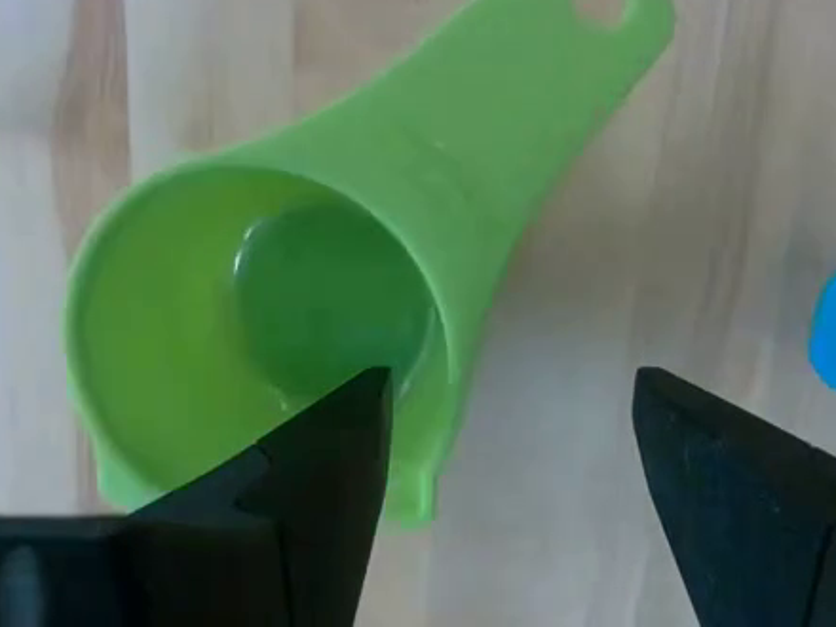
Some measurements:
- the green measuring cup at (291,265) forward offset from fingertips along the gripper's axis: 6 centimeters
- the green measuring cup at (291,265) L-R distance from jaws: 6 centimeters to the left
